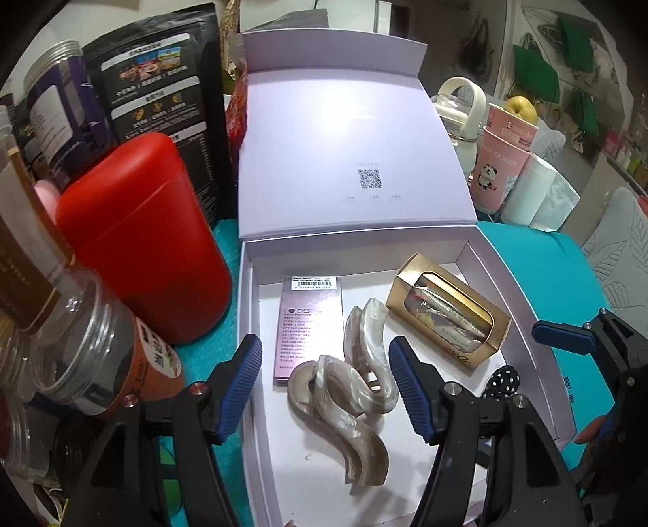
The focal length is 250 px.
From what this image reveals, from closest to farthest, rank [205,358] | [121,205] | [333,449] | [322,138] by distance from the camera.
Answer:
[121,205] < [333,449] < [205,358] < [322,138]

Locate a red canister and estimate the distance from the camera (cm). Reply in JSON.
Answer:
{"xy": [142, 239], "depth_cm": 11.4}

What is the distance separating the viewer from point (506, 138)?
0.237 meters

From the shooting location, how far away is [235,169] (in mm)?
243

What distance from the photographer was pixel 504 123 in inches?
8.85

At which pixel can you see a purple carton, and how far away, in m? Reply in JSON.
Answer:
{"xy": [310, 324], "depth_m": 0.186}

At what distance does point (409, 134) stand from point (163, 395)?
12.17 inches

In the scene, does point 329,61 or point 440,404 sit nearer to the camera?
point 440,404

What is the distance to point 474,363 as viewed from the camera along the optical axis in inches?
6.50

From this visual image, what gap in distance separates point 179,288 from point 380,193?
0.175 meters

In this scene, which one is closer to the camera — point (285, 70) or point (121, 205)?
point (121, 205)

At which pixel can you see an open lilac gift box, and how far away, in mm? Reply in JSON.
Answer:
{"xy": [251, 308], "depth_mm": 177}

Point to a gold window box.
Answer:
[450,312]

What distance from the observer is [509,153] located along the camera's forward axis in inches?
9.73

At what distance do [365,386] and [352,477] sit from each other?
0.212 feet

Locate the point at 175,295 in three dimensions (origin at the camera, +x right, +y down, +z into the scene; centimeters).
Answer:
(-10.2, 1.5, 15.0)

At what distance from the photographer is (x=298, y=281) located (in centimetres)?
21.1

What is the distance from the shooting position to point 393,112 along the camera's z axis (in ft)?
0.721

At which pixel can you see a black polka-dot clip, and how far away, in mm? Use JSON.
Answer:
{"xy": [504, 379], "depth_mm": 147}

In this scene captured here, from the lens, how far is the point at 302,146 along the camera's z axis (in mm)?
201

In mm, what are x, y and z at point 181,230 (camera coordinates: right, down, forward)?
(-89, -28, 138)

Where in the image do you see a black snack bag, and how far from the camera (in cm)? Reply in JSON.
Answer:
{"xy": [162, 89], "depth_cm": 13.9}

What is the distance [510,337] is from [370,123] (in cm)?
24.4
